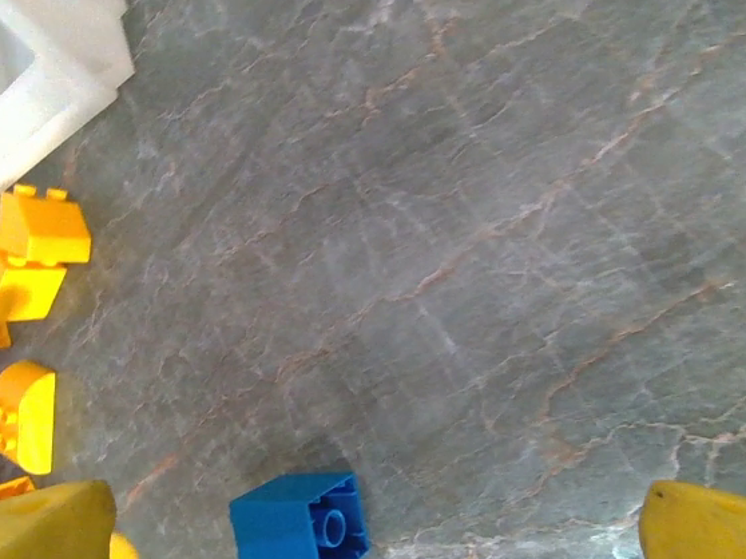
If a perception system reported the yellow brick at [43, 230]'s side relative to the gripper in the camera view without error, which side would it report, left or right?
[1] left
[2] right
1

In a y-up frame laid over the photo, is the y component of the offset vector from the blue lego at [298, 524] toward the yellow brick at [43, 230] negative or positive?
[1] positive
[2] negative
1

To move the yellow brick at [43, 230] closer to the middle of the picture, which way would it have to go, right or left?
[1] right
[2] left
1

